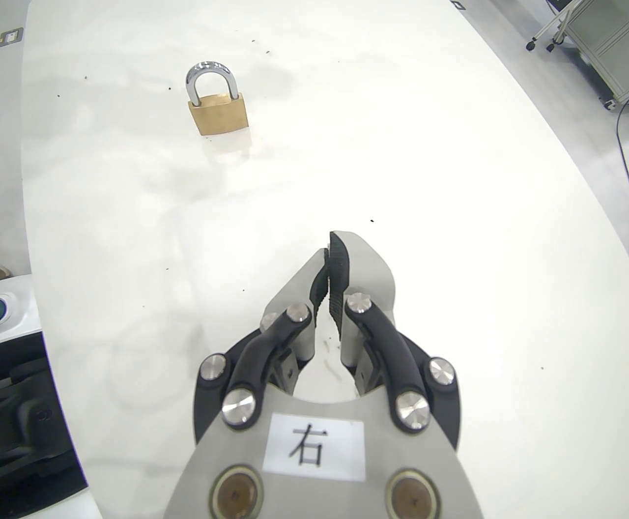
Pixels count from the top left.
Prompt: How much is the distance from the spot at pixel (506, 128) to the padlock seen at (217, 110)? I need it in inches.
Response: 13.2 inches

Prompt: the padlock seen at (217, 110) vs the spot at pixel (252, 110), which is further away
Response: The spot at pixel (252, 110)

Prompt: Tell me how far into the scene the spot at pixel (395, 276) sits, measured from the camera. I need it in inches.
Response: 8.0 inches

